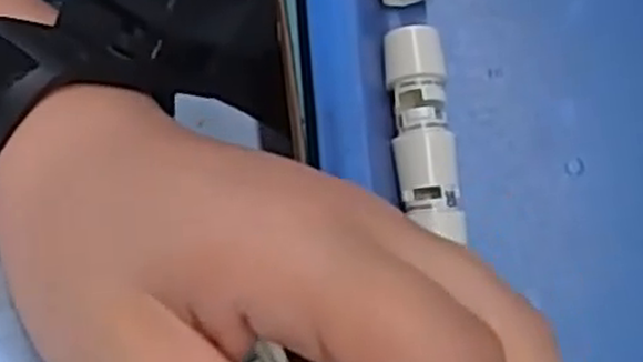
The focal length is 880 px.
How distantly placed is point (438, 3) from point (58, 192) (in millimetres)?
181

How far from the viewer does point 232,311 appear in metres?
0.160

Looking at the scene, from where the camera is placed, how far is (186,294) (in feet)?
0.525

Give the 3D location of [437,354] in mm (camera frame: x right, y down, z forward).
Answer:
(19, 28, 145)

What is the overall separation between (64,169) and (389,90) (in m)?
0.146

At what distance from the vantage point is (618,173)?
0.997ft

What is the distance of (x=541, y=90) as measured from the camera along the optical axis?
0.310 metres

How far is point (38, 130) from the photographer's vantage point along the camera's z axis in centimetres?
19.4

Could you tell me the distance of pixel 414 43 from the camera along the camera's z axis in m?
0.298

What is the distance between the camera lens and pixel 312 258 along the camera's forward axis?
15.4 cm

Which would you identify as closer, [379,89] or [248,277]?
[248,277]

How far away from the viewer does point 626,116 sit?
30.8 cm

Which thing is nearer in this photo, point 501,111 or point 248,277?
point 248,277

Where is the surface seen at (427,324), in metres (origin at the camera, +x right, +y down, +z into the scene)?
(0.017, 0.023, 0.148)

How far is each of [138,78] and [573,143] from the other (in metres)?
0.161

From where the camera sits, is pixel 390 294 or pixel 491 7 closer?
pixel 390 294

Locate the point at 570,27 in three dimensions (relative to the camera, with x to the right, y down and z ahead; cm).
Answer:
(8.9, -5.5, 31.4)

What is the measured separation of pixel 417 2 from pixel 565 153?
0.244ft

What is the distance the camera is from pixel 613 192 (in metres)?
0.303

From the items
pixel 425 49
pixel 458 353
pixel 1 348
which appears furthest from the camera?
pixel 425 49

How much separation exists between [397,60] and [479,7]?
0.042 meters

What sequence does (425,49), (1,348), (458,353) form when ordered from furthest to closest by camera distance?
(425,49) > (1,348) > (458,353)
